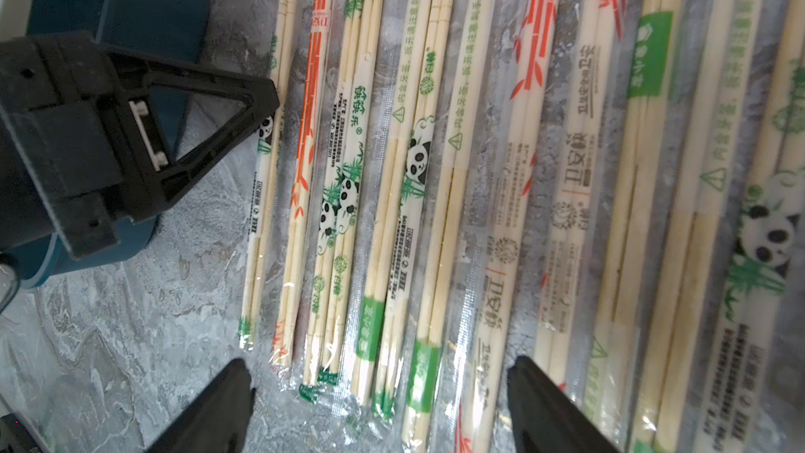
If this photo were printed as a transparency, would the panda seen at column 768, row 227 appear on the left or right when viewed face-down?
Left

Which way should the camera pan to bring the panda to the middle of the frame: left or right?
Right

